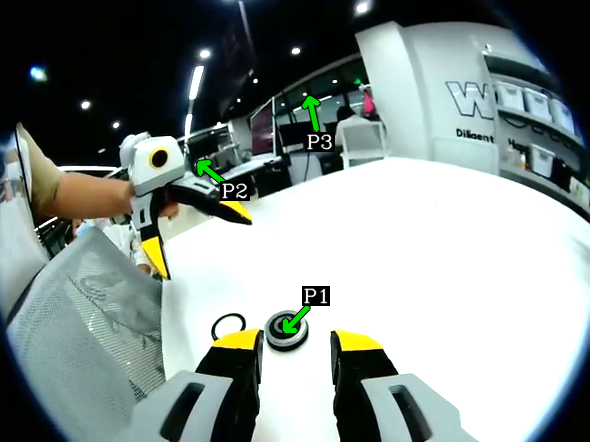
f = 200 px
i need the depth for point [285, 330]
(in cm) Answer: About 16.6 cm.
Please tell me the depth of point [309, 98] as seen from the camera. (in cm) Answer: That's 330.7 cm.
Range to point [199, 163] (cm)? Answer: Point [199, 163] sits about 307.4 cm away.
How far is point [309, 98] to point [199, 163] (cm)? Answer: roughly 252.6 cm
